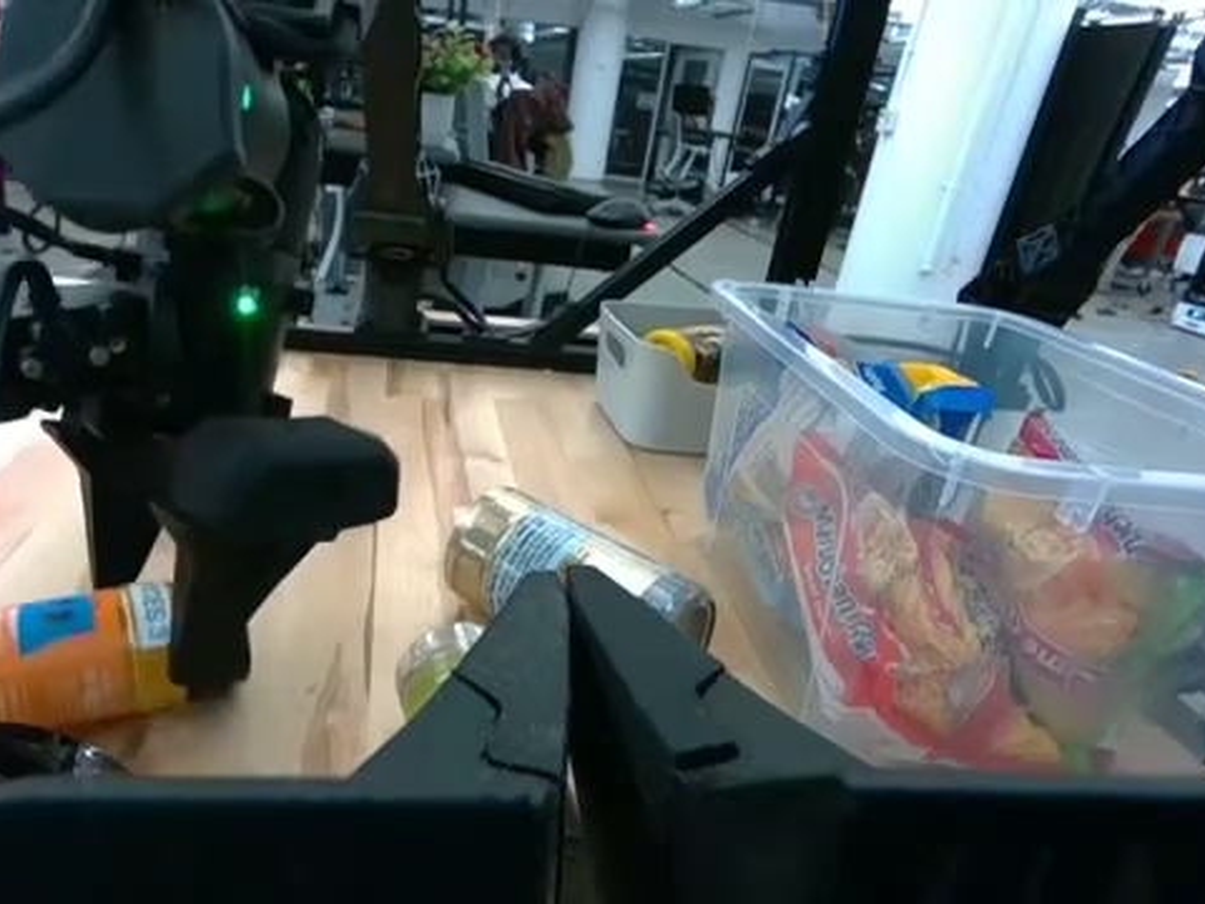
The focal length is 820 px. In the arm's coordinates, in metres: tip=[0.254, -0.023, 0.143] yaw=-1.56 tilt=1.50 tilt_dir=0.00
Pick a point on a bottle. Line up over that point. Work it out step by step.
Bottle: pixel (48, 659)
Going straight down, the gripper lands: below the image
Gap right in the image ~ -0.145 m
Gap up in the image ~ 0.131 m
Image right, in the arm's axes = (cos(yaw), sin(yaw)) = (cos(-1.56), sin(-1.56)) = (0.011, -1.000)
Image up, in the arm's axes = (-sin(yaw), cos(yaw)) = (1.000, 0.011)
Move = gap right * image right + gap up * image up = -0.145 * (0.011, -1.000) + 0.131 * (1.000, 0.011) = (0.129, 0.146) m
New position = tip + move = (0.254, -0.023) + (0.129, 0.146) = (0.383, 0.123) m
Distance to move = sqrt(0.129**2 + 0.146**2) = 0.195 m
Already lined up (within 0.02 m)? 0.195 >= 0.02, so no
